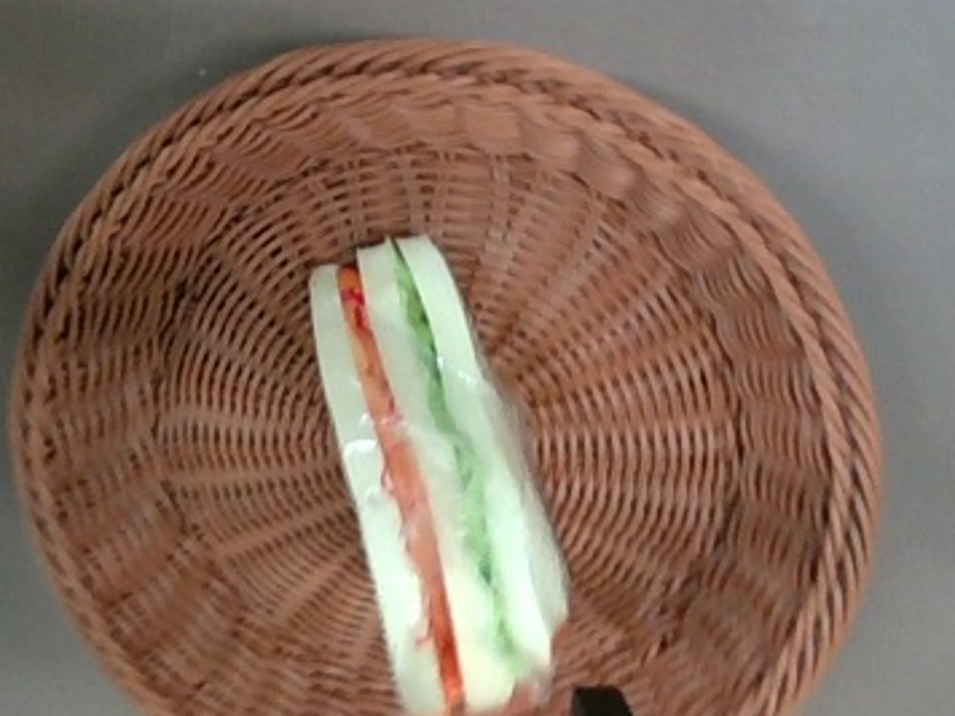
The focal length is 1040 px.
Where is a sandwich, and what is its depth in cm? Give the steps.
Location: (435, 475)
Opposite edges: (384, 242), (499, 708)
Span in pixels = √((499 − 384)² + (708 − 242)²) = 480 px
True span ≈ 14.8 cm
Distance = focal length × true span ÷ span in pixels = 1040 × 14.8 ÷ 480 = 32.1 cm
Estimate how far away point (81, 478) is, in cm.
38.2
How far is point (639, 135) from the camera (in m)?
0.308
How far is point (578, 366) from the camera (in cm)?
36.6
